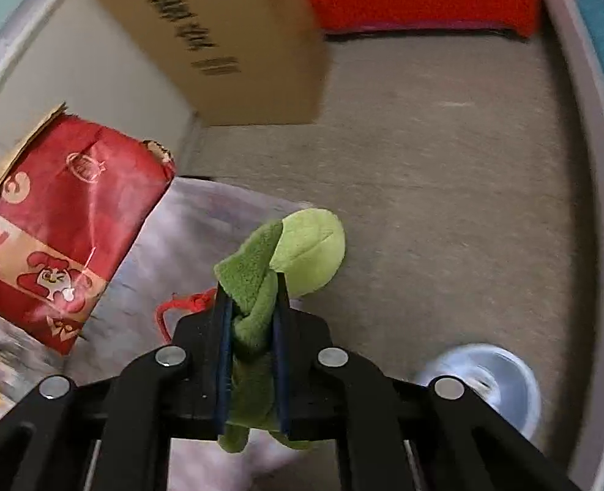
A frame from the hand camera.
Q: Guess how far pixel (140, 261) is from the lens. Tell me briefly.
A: Measured from the camera, pixel (140, 261) is 0.338m away.
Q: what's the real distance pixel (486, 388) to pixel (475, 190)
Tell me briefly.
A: A straight line from pixel (486, 388) to pixel (475, 190) would be 0.525m long.
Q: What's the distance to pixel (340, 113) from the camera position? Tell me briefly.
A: Pixel (340, 113) lies at roughly 1.187m from the camera.
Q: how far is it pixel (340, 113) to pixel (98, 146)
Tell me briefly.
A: distance from pixel (340, 113) to pixel (98, 146) is roughly 1.126m
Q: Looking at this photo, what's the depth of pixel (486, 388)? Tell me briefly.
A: The camera sees pixel (486, 388) at a depth of 0.731m.
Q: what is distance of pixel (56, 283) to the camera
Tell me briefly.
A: The estimated depth of pixel (56, 283) from the camera is 0.145m.
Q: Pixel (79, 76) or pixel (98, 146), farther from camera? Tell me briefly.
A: Of pixel (79, 76) and pixel (98, 146), the more distant from the viewpoint is pixel (79, 76).
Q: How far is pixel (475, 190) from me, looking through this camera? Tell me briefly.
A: Seen from the camera, pixel (475, 190) lies at a depth of 0.964m.
